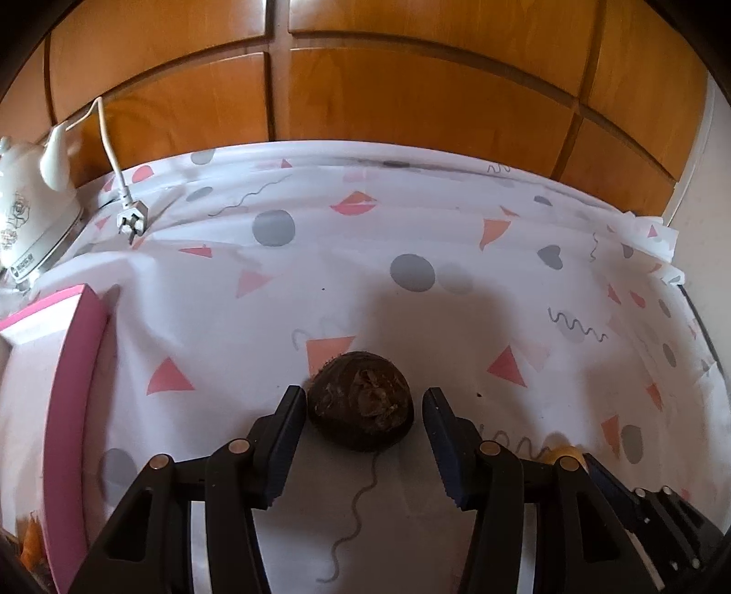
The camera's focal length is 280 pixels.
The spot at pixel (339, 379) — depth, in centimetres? 10.8 cm
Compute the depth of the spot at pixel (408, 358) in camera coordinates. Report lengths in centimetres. 14.3 cm
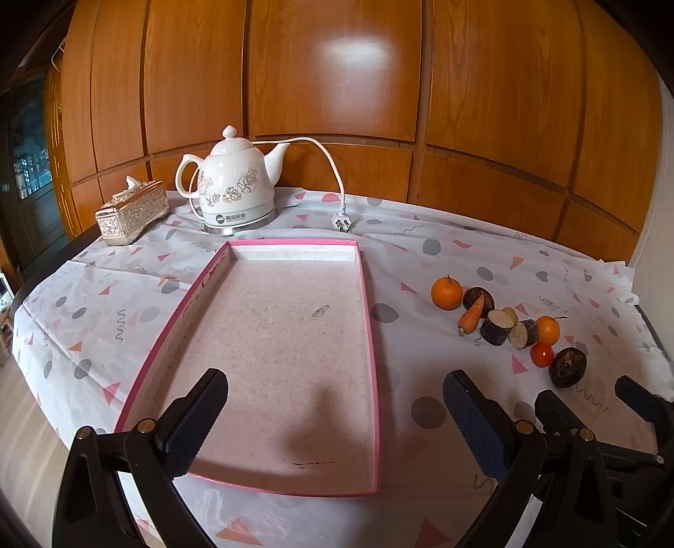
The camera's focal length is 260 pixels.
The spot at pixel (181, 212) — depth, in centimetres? 53.6 cm
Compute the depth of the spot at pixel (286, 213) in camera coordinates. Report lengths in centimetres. 49.5 cm
